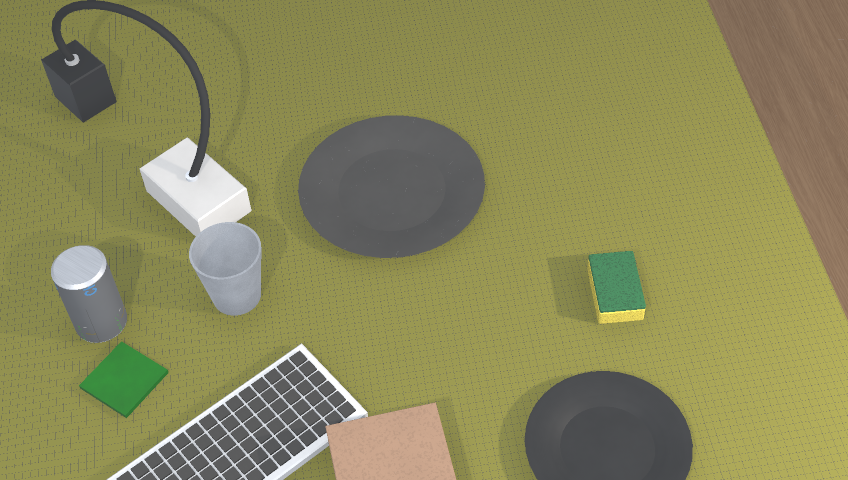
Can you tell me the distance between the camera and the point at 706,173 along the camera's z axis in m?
1.726

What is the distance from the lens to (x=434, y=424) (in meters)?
1.440

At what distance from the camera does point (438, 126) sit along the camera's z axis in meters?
1.776

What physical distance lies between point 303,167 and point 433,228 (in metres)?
0.207

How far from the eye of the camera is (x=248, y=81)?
6.122 ft

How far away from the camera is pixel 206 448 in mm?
1477

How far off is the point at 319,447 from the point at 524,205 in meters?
0.447

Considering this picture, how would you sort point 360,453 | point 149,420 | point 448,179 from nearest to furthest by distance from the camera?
point 360,453 → point 149,420 → point 448,179

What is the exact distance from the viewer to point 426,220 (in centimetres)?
168.8

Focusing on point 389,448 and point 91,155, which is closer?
point 389,448

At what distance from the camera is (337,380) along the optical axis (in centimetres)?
154.5

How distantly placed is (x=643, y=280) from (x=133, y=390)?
650 millimetres

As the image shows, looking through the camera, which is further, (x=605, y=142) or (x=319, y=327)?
(x=605, y=142)

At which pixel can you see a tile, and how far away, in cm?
[123,379], 154.8 cm

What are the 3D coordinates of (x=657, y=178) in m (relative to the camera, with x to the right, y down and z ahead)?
(0.317, -0.083, 1.724)

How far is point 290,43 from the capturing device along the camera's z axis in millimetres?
1912

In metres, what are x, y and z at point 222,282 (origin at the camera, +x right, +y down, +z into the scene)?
(-0.243, 0.051, 1.532)

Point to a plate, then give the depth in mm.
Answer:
[607, 431], 1484 mm

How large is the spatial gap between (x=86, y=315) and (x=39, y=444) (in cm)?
16.1
